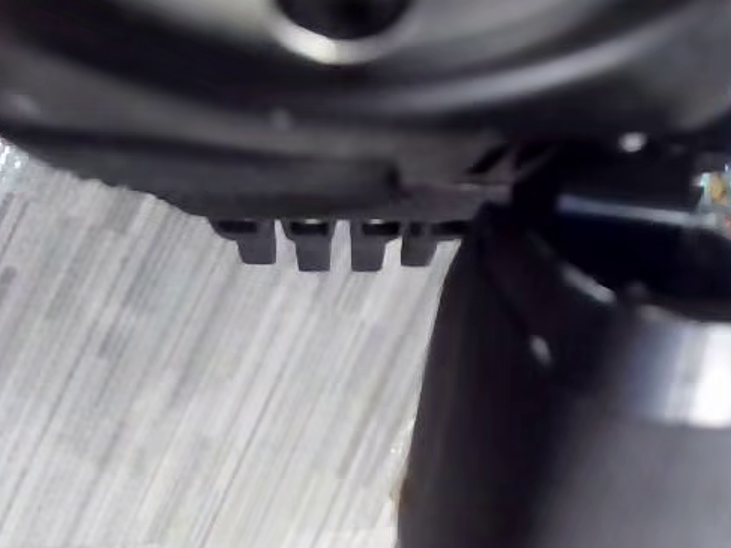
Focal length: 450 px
How much distance separates the camera from the spot at (x=449, y=464)? Measure in cm. No need to be exact. Say it as you would aloud.
Six centimetres.
How much distance separates the camera from the spot at (x=370, y=137)? Measure in cm. No need to be exact. Say it as you would aloud.
Five centimetres.
How much distance separates the camera from the spot at (x=39, y=536)? Measure in cm. No need to be exact. Say it as you would aloud.
Seventy-two centimetres.
